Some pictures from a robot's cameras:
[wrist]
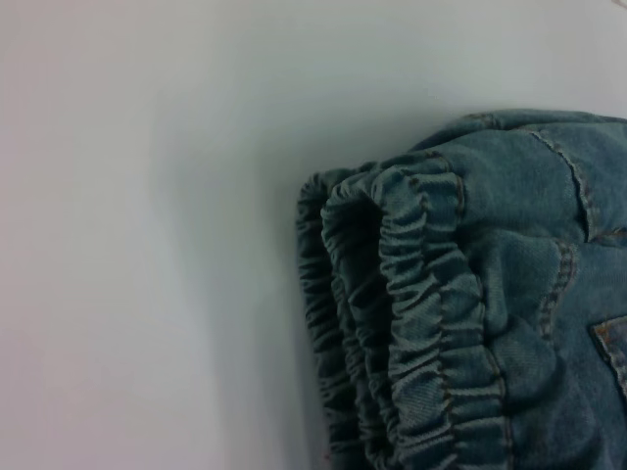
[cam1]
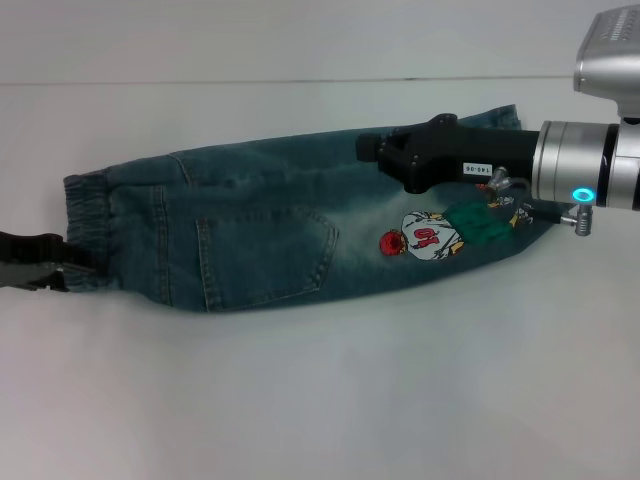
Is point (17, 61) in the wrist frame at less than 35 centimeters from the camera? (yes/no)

yes

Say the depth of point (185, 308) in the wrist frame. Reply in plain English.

The camera is separated from point (185, 308) in the wrist frame by 19.6 centimeters.

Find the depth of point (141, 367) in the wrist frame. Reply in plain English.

The camera sees point (141, 367) in the wrist frame at a depth of 18.3 centimeters.

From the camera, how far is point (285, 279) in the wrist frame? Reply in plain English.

Seen from the camera, point (285, 279) in the wrist frame lies at a depth of 21.6 centimeters.

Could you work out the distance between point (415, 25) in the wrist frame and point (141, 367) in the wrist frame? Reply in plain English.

The Euclidean distance from point (415, 25) in the wrist frame to point (141, 367) in the wrist frame measures 21.3 centimeters.

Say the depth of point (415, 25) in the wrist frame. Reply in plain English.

Along the camera's viewing axis, point (415, 25) in the wrist frame is 29.9 centimeters out.

